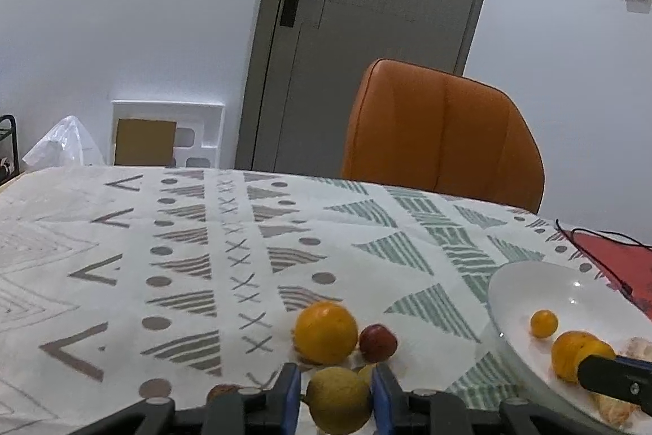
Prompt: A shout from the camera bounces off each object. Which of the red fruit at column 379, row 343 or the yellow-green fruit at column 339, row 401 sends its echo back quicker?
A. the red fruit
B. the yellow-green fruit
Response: B

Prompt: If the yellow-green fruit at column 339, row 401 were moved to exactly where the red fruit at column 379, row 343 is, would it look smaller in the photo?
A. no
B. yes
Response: B

